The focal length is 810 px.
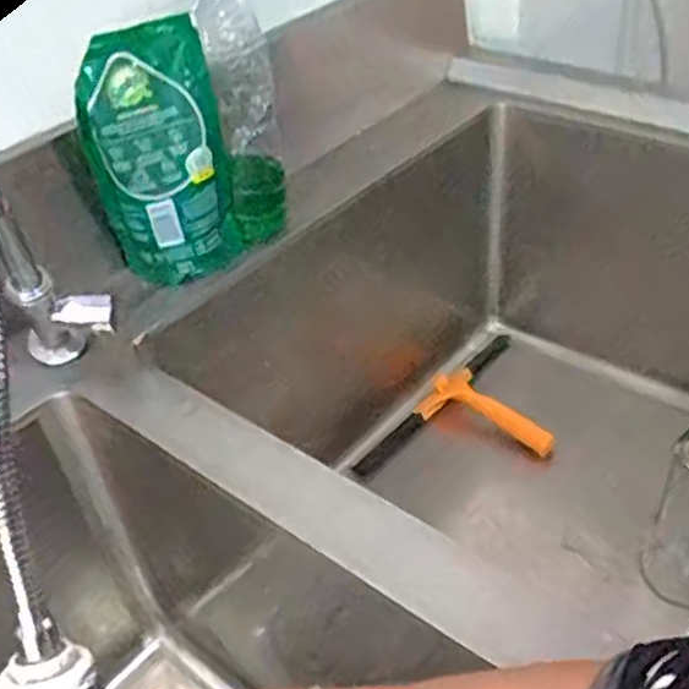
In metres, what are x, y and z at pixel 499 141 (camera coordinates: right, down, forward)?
(0.163, -0.213, 0.854)

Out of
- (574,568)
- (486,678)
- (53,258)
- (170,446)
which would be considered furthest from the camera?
(574,568)

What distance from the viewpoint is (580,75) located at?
830mm

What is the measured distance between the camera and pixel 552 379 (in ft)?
3.064

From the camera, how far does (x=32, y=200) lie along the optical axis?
630 millimetres

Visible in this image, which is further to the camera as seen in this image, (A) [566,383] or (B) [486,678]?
(A) [566,383]

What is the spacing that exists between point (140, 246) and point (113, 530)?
0.725 ft

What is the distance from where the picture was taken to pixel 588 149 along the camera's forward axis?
868 mm

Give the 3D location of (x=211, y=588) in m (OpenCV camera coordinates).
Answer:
(-0.113, 0.207, 0.688)

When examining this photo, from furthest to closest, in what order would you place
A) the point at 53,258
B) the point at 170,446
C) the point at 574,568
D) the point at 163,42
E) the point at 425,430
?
the point at 425,430 > the point at 574,568 > the point at 53,258 > the point at 163,42 > the point at 170,446

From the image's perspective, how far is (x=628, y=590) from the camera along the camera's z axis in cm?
71.6

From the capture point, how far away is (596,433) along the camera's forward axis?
2.781ft

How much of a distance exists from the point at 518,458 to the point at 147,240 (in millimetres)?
456

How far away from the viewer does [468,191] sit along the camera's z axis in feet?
2.974

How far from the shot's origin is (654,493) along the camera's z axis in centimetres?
78.4

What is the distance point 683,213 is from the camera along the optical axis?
2.751ft

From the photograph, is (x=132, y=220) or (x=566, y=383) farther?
(x=566, y=383)

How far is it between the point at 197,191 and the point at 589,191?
1.586 feet

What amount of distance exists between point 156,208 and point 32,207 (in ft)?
0.336

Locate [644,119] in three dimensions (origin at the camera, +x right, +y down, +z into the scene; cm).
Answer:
(29.5, -22.1, 79.9)

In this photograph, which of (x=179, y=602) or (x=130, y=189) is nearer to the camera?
(x=130, y=189)

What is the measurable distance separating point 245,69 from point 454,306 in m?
0.454

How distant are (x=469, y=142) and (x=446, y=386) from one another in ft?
0.870
